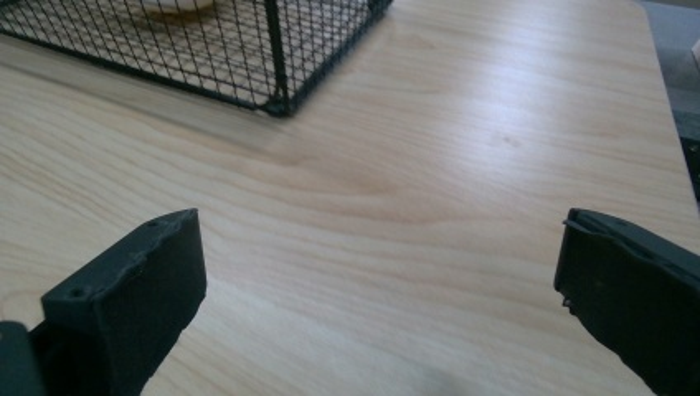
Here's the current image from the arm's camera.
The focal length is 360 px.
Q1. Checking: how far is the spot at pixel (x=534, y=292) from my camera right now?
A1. 6.0 inches.

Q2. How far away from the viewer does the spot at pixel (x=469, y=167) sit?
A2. 8.0 inches.

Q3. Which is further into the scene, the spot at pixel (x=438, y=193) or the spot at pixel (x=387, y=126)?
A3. The spot at pixel (x=387, y=126).

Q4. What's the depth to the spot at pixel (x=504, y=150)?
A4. 8.3 inches.

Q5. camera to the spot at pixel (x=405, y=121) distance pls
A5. 9.0 inches.

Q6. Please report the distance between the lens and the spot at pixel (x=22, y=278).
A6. 6.1 inches.

